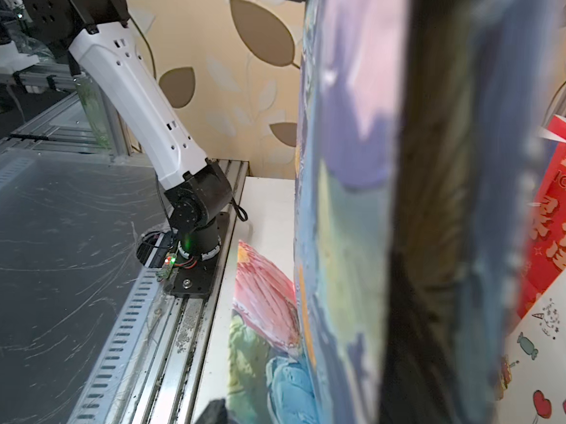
> distance from point [125, 363] to point [15, 250]?
Options: 31 cm | 15 cm
31 cm
> how far away is point [15, 250] from the camera in this shot
Options: 58 cm | 105 cm
58 cm
> How far is it from point [161, 346] over to point [565, 217]?
Options: 58 cm | 227 cm | 115 cm
58 cm
> If you stretched a string from point [180, 410] straight to point [65, 150], how long would it be?
Options: 71 cm | 21 cm | 47 cm | 31 cm
71 cm
> What's the distance from my viewpoint to point [565, 217]?
Options: 43 cm | 20 cm | 9 cm
43 cm
> Tell me the distance from the viewpoint to point [65, 150].
Options: 119 cm | 84 cm
84 cm
> Give me the range from the camera to point [128, 393].
Options: 22 cm | 39 cm
39 cm
> Report the depth value at point [161, 346].
Options: 23 cm | 44 cm | 6 cm | 12 cm
44 cm
